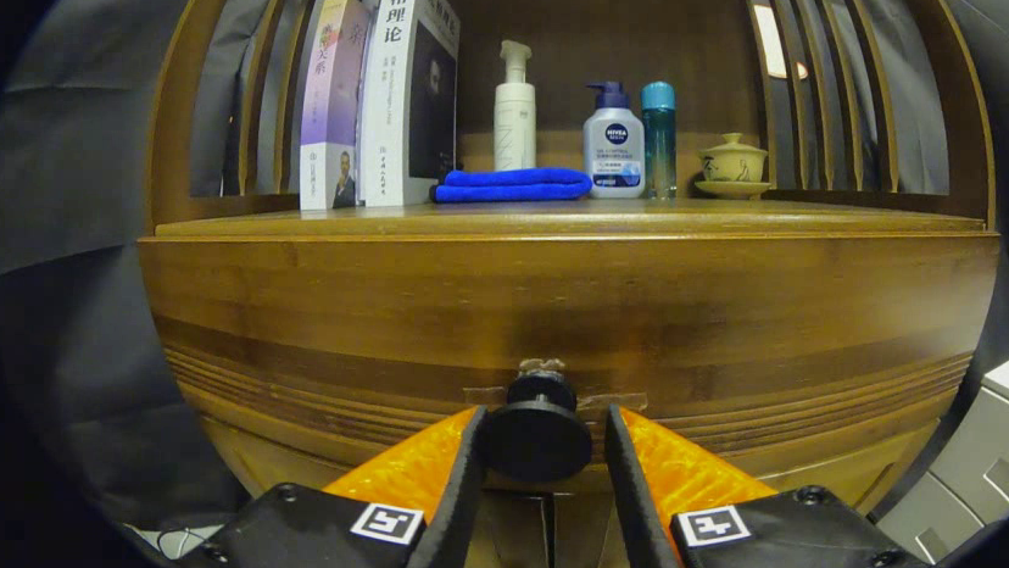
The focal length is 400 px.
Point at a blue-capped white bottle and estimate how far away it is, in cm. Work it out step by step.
Location: (614, 146)
Edge pixels: (583, 140), (643, 138)
Apparent size = sqrt((643 - 583)**2 + (140 - 138)**2) = 60 px
Real size ~ 6.1 cm
Depth = focal length * real size / apparent size = 400 * 6.1 / 60 = 40.7 cm
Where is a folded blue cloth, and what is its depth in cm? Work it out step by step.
Location: (512, 184)
Edge pixels: (435, 187), (592, 183)
Apparent size = sqrt((592 - 435)**2 + (187 - 183)**2) = 157 px
Real size ~ 13.6 cm
Depth = focal length * real size / apparent size = 400 * 13.6 / 157 = 34.6 cm
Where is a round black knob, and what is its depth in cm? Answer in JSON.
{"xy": [538, 433], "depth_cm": 12.1}
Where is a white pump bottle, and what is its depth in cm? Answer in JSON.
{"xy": [514, 110], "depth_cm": 38.3}
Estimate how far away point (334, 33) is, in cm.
26.6
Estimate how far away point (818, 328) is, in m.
0.147
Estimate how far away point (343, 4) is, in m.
0.262
